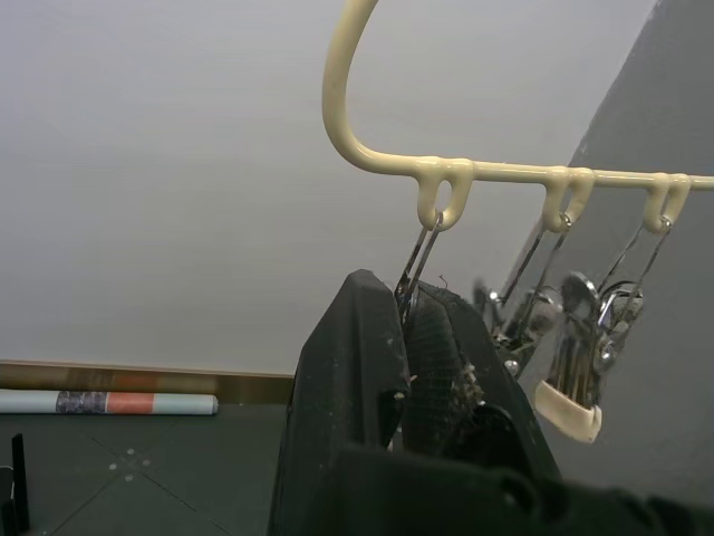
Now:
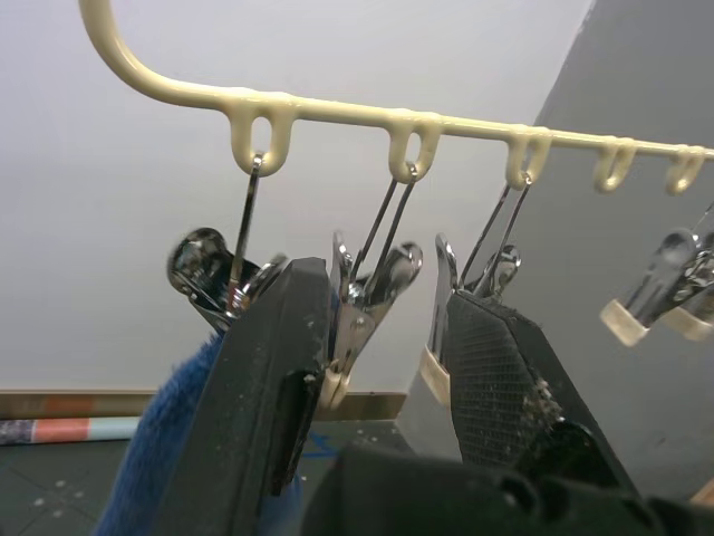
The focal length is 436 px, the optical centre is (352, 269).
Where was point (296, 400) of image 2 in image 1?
on the gripper
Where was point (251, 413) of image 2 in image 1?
on the gripper
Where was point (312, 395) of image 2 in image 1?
on the gripper
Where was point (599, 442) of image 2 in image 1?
on the gripper
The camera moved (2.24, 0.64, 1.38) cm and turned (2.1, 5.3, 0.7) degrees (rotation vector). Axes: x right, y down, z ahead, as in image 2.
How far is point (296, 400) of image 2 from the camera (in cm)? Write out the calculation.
Match in image 1: it moves with the camera, so can't triangulate
Depth: about 6.3 cm
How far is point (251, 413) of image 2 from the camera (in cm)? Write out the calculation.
Match in image 1: it moves with the camera, so can't triangulate
Depth: about 5.7 cm
